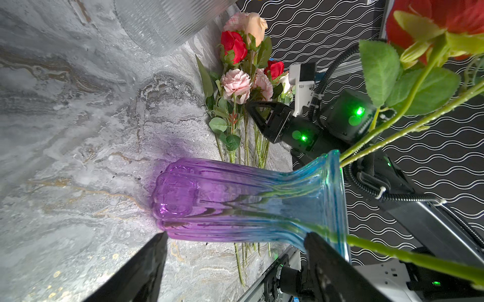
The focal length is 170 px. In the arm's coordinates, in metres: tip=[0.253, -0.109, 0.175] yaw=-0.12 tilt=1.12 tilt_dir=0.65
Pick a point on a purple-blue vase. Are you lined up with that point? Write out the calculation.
Purple-blue vase: at (278, 202)
Going straight down, the gripper lands at: (106, 211)
Error right in the picture ≈ 0.077 m
Error up in the picture ≈ 0.010 m
Picture right, in the arm's axes = (cos(yaw), sin(yaw)) = (cos(-0.12), sin(-0.12)) = (0.993, -0.120)
Picture up, in the arm's axes = (-sin(yaw), cos(yaw)) = (0.120, 0.993)
Move = error right · picture right + error up · picture up = 0.077 · (0.993, -0.120) + 0.010 · (0.120, 0.993) = (0.078, 0.001) m
Target = tip + move = (0.253, -0.109) + (0.078, 0.001) = (0.331, -0.108) m
Distance to move = √(0.078² + 0.001²) = 0.078 m
Lined up (within 0.02 m)? 0.078 ≥ 0.02, so no
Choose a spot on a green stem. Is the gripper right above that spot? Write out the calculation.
Green stem: at (436, 55)
Going straight down, the gripper lands at: (106, 211)
Error right in the picture ≈ 0.087 m
Error up in the picture ≈ 0.112 m
Picture right, in the arm's axes = (cos(yaw), sin(yaw)) = (cos(-0.12), sin(-0.12)) = (0.993, -0.120)
Picture up, in the arm's axes = (-sin(yaw), cos(yaw)) = (0.120, 0.993)
Move = error right · picture right + error up · picture up = 0.087 · (0.993, -0.120) + 0.112 · (0.120, 0.993) = (0.100, 0.101) m
Target = tip + move = (0.253, -0.109) + (0.100, 0.101) = (0.353, -0.008) m
Distance to move = √(0.100² + 0.101²) = 0.142 m
Lined up (within 0.02 m)? 0.142 ≥ 0.02, so no
